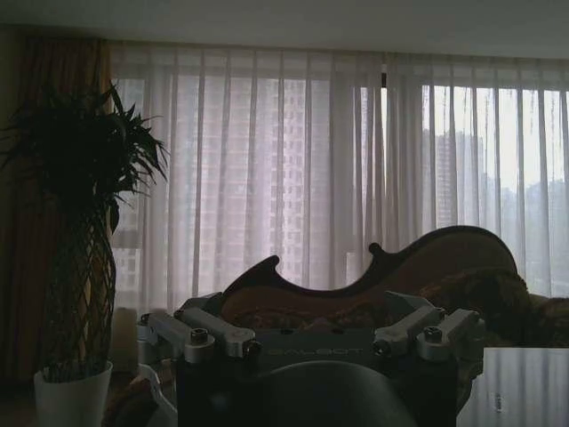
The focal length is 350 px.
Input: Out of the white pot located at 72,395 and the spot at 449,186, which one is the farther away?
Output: spot at 449,186
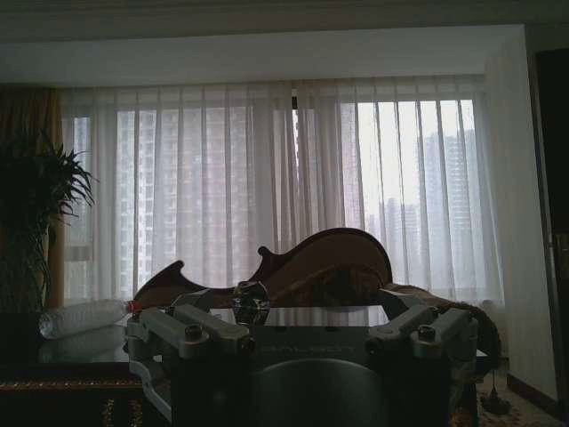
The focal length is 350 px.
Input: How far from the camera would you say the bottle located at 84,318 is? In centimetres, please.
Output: 79
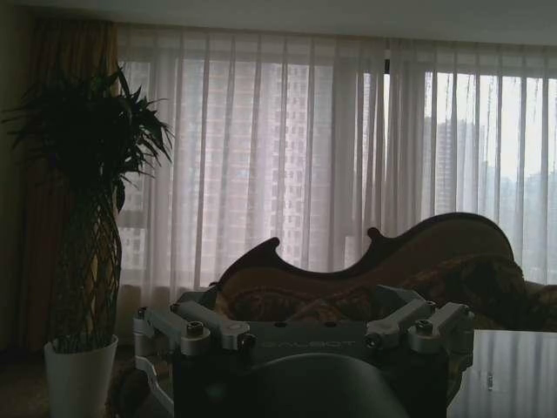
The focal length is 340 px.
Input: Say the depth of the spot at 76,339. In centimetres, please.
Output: 167
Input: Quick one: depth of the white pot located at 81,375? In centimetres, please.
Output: 157
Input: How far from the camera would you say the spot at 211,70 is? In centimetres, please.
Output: 244
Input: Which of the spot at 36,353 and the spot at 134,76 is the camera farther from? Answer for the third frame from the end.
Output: spot at 134,76
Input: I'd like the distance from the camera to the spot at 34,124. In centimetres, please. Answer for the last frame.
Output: 157
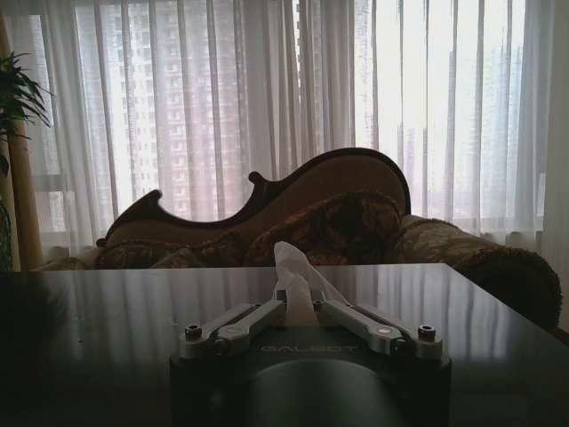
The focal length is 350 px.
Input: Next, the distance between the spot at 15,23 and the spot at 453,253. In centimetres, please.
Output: 301
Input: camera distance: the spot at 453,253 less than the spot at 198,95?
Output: Yes
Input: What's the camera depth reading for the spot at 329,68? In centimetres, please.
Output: 231
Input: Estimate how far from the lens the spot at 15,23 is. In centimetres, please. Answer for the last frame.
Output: 234
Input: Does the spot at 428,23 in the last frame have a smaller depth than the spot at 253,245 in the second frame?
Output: Yes
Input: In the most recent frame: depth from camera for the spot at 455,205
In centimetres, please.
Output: 235
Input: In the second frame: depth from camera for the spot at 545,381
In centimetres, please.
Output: 192
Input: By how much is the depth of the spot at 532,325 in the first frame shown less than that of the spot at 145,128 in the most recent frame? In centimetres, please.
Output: 84
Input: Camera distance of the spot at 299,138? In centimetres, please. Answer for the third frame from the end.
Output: 288
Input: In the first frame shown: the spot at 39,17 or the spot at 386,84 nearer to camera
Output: spot at 39,17
